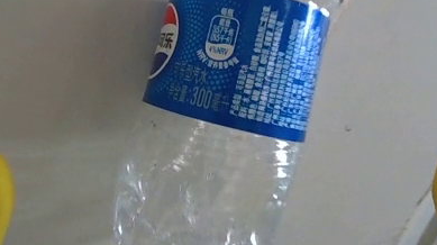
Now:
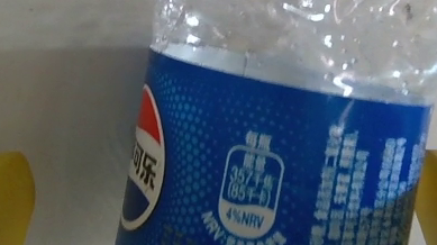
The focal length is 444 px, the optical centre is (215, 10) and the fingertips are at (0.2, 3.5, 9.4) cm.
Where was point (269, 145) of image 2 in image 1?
[232, 14]
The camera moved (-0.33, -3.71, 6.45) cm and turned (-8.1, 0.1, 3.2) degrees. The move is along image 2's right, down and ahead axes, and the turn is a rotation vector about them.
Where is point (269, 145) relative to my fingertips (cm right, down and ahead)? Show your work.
Same point in image 1: (232, 14)
Lens distortion: small
With the camera's turn undone = (232, 14) rotated by (8.1, -0.1, -3.2) degrees = (230, -50)
Parallax in y = -50 − 145 = -195 px
Pixels from centre = -50 − 10 = -60 px
Depth = (focal length × move down − pixels from centre × move ahead) ÷ parallax = (444 × (-3.71) − (-60) × 6.45) ÷ (-195) = (-1647.24 − (-387)) ÷ (-195) = -1260.24 ÷ (-195) = 6.5 cm
Right of the camera = (x − centre x) × depth ÷ focal length = (269 − 215) × 6.5 ÷ 444 = 0.8 cm
Down from the camera = (y − centre y) × depth ÷ focal length = (145 − 10) × 6.5 ÷ 444 = 2.0 cm
Offset = (right, down, depth) − fingertips = (0.8, 2.0, 6.5) − (0.2, 3.5, 9.4) = (0.6, -1.5, -2.9) cm
Between the fingers? no
